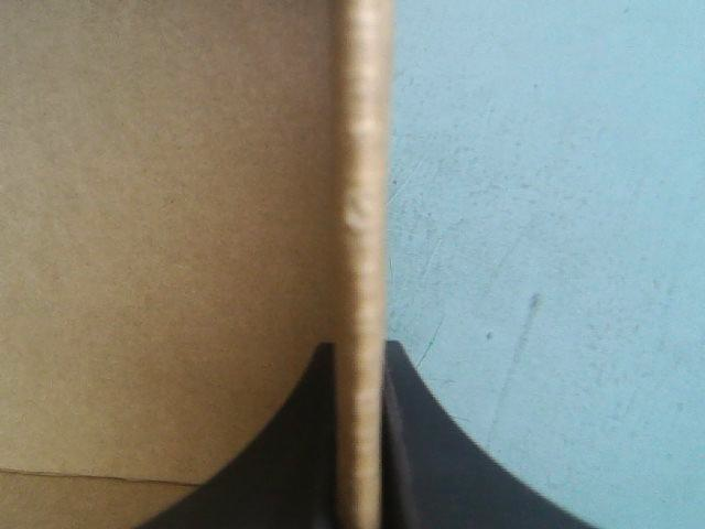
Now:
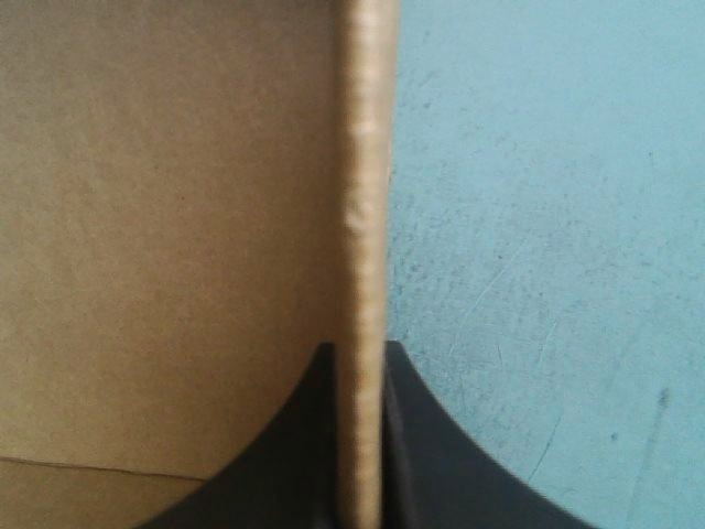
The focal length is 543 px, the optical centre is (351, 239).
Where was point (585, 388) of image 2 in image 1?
[465, 295]
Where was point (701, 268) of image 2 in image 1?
[575, 189]
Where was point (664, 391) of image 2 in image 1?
[536, 296]
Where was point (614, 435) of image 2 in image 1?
[489, 335]
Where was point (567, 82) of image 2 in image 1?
[461, 19]
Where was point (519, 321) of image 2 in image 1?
[409, 237]
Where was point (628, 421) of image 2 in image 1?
[502, 322]
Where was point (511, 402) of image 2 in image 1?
[400, 308]
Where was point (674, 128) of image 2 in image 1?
[558, 61]
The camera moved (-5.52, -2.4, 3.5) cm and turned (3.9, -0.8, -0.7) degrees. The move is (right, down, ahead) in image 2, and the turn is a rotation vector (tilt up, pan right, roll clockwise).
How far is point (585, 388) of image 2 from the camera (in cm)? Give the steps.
In image 1: (465, 295)
Lens distortion: small
Corrected for the turn = (465, 295) rotated by (-3.9, 0.8, 0.7) degrees = (473, 334)
Disparity in x = 473 - 585 = -112 px
Pixels from centre = 473 - 351 = 122 px
Depth = (focal length × move right - pixels from centre × move ahead) / disparity = (543 × (-5.52) - 122 × 3.5) / (-112) = (-2997.36 - 427) / (-112) = -3424.36 / (-112) = 30.6 cm
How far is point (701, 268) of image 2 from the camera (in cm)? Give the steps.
In image 1: (575, 189)
Lens distortion: small
Corrected for the turn = (575, 189) rotated by (-3.9, 0.8, 0.7) degrees = (583, 229)
Disparity in x = 583 - 701 = -118 px
Pixels from centre = 583 - 351 = 232 px
Depth = (focal length × move right - pixels from centre × move ahead) / disparity = (543 × (-5.52) - 232 × 3.5) / (-118) = (-2997.36 - 812) / (-118) = -3809.36 / (-118) = 32.3 cm
